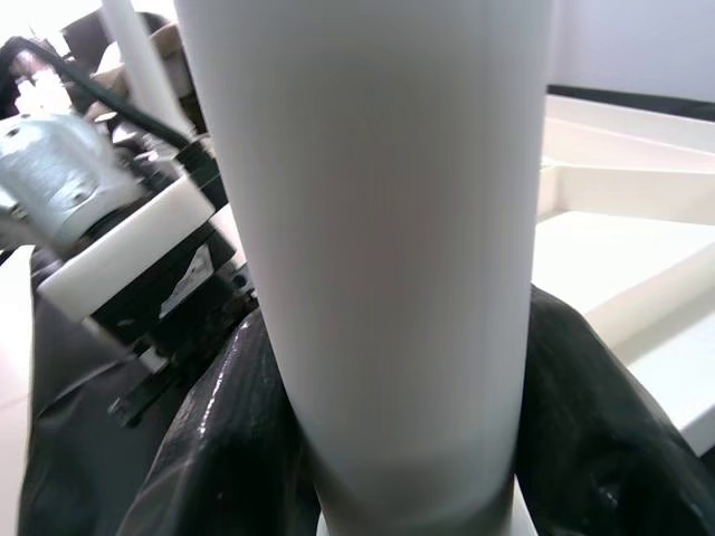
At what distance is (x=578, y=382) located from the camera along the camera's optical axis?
0.057m

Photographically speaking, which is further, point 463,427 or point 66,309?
point 66,309

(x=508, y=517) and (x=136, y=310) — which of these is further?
(x=136, y=310)

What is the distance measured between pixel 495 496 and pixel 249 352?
4.0 cm

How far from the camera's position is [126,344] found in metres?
0.126

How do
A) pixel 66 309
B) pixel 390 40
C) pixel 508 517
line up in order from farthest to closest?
pixel 66 309 → pixel 508 517 → pixel 390 40

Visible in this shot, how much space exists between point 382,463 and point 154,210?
0.309 ft

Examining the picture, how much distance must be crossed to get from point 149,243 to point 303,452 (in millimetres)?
81

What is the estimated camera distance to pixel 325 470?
0.063 metres

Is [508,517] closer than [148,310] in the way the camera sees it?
Yes

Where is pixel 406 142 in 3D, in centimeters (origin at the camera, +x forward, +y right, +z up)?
(5.0, 0.5, 1.3)

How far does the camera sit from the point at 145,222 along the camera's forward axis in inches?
4.73

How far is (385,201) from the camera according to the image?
2.02 inches

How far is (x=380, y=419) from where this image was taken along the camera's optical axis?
5.5 centimetres

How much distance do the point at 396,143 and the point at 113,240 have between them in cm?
9.7

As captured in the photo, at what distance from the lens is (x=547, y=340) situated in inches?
2.45

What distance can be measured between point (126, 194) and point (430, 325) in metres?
0.140

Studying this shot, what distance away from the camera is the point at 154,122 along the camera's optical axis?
14.8 centimetres

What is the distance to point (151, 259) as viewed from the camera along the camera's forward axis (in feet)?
0.398

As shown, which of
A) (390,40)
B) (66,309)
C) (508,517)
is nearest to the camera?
(390,40)

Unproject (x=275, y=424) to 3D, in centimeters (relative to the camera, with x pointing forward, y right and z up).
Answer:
(5.7, -1.1, -2.1)

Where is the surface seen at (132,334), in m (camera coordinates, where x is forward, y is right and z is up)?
(0.125, -0.063, -0.020)
